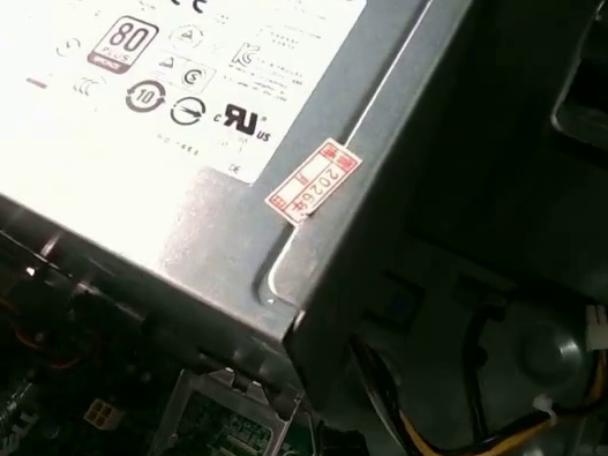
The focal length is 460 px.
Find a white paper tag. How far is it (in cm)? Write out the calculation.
Location: (328, 167)
Edges: (280, 214), (347, 150)
Span in the image = sqrt((347 - 280)**2 + (214 - 150)**2) = 93 px
Real span ~ 1.5 cm
Distance from the camera = focal length * real span / span in the image = 460 * 1.5 / 93 = 7.4 cm
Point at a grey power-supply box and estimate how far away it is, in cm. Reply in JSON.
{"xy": [128, 129], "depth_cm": 7.4}
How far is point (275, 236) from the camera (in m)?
0.067
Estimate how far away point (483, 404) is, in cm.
20.1
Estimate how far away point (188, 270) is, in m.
0.066
